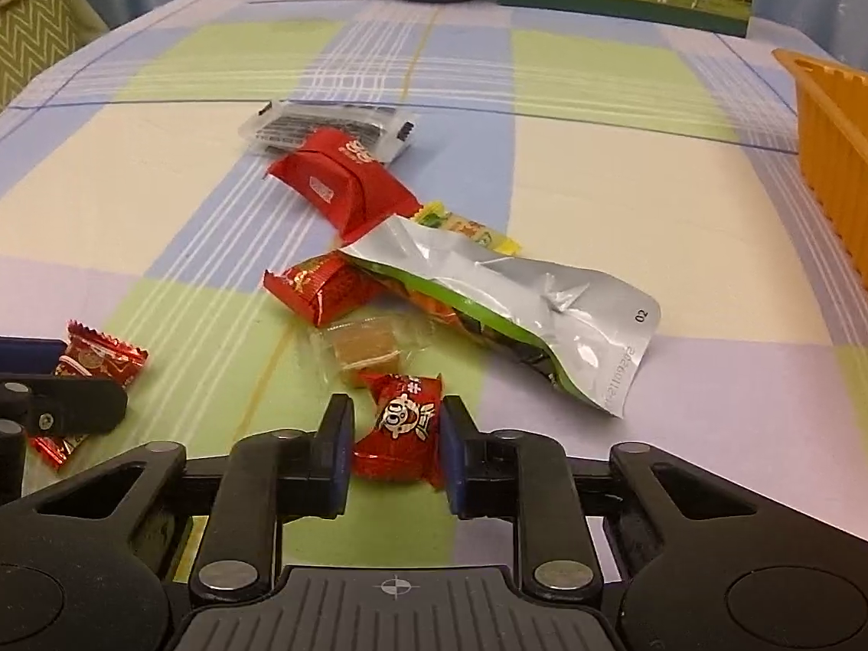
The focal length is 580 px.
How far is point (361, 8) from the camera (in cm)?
52.3
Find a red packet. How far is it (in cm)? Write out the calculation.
Position in the image: (334, 172)
Opposite edges: (321, 212), (373, 156)
Apparent size = sqrt((373 - 321)**2 + (212 - 156)**2) = 76 px
True size ~ 3.4 cm
Depth = focal length * true size / apparent size = 580 * 3.4 / 76 = 25.9 cm
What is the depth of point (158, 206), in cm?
27.1
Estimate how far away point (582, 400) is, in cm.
16.1
